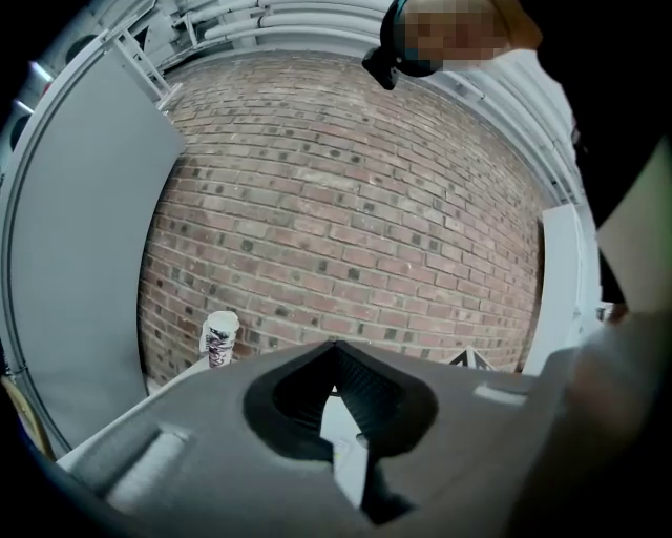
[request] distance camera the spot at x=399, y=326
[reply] about 513 mm
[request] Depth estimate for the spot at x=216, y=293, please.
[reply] about 463 mm
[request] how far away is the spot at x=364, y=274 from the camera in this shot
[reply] about 508 mm
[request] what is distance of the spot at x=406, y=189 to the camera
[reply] about 534 mm
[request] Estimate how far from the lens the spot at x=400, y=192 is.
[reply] about 531 mm
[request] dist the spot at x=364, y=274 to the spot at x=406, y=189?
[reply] about 362 mm
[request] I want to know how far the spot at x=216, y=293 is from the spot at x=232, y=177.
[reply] about 423 mm
